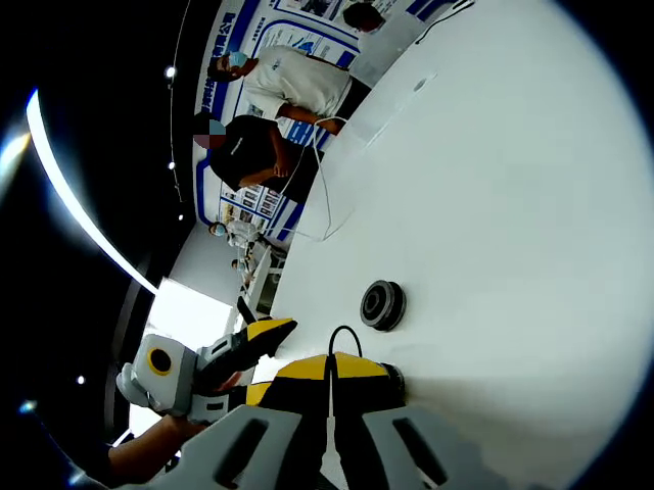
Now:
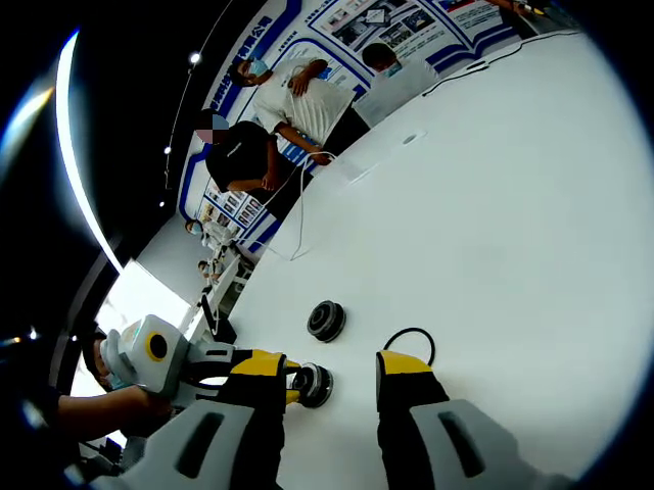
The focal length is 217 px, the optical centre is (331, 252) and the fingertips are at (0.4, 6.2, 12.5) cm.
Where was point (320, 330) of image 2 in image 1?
[379, 318]
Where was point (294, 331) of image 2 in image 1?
[350, 324]
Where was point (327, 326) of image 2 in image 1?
[387, 311]
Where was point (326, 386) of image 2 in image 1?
[398, 384]
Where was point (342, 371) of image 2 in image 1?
[414, 363]
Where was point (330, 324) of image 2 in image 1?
[390, 308]
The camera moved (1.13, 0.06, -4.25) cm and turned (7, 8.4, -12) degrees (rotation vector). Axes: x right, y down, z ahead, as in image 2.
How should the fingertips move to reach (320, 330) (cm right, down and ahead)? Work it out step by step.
Match in image 1: (379, 318)
Lens distortion: small
Corrected for the turn = (379, 318) rotated by (-7, -8.4, 12) degrees = (330, 352)
Shift in y = 352 - 330 = 22 px
Pixels from centre = 352 - 252 = 100 px
Depth = (focal length * move down - pixels from centre * move ahead) / shift = (217 * 0.06 - 100 * (-4.25)) / 22 = (13.02 - (-425)) / 22 = 438.02 / 22 = 19.9 cm
Right of the camera: about -1.1 cm
Down from the camera: about 7.4 cm
From the fingertips = (right, down, depth) - fingertips = (-1.1, 7.4, 19.9) - (0.4, 6.2, 12.5) = (-1.5, 1.2, 7.4) cm
Between the fingers? no
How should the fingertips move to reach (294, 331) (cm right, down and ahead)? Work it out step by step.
Match in image 1: (350, 324)
Lens distortion: too large to triangulate
Depth: about 27.8 cm
Right of the camera: about -4.9 cm
Down from the camera: about 10.6 cm
From the fingertips = (right, down, depth) - fingertips = (-4.9, 10.6, 27.8) - (0.4, 6.2, 12.5) = (-5.3, 4.4, 15.3) cm
Between the fingers? no
